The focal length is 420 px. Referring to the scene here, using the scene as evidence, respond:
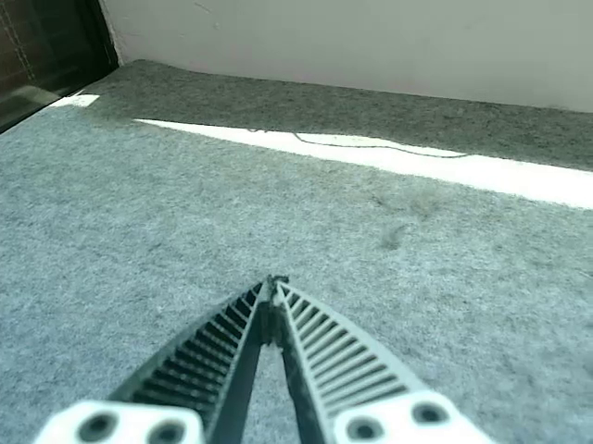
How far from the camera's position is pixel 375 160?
14.07 inches

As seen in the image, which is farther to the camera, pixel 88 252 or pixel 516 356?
pixel 88 252

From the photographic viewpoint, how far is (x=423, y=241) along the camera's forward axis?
0.280 meters

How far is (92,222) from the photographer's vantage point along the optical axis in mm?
321

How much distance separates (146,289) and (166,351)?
7.32 inches

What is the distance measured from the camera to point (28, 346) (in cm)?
24.0

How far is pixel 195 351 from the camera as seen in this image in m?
0.097

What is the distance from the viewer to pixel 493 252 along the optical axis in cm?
26.9

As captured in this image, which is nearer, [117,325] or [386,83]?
[117,325]

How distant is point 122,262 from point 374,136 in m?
0.241

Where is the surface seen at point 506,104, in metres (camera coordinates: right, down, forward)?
(0.207, -0.117, 0.415)

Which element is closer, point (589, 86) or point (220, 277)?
point (220, 277)

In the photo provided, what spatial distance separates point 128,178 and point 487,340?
30.1 cm

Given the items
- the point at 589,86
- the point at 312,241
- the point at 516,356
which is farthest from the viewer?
the point at 589,86

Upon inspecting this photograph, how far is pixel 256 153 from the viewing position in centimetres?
38.0

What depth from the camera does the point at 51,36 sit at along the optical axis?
0.507 metres

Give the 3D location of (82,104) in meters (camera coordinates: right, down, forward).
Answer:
(-0.246, -0.135, 0.479)

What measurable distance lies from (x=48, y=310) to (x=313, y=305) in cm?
21.5

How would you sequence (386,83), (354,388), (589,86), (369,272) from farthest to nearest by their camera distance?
(386,83), (589,86), (369,272), (354,388)

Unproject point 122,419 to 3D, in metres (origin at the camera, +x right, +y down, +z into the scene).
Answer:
(-0.030, 0.034, 0.073)

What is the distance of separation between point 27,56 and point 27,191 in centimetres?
24.1

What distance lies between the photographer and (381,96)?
44.3 cm

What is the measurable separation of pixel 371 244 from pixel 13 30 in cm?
47.8
